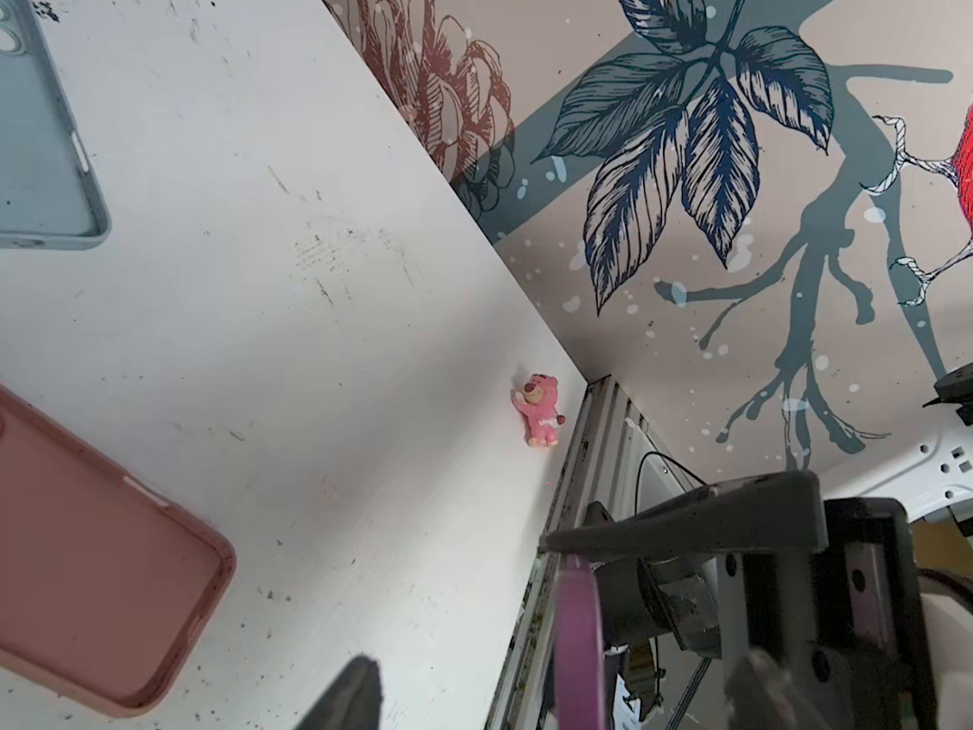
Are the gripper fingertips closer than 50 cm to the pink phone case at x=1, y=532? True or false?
true

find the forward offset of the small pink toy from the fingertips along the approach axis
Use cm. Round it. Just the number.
39

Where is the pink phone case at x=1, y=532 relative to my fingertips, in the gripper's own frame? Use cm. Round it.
left: 21, down: 7, forward: 11

